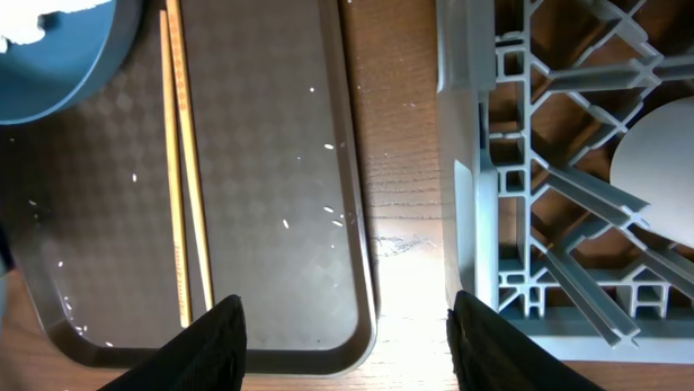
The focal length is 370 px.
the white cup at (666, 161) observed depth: 16 cm
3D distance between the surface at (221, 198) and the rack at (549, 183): 22 cm
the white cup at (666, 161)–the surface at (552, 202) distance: 7 cm
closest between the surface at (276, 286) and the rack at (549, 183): the rack at (549, 183)
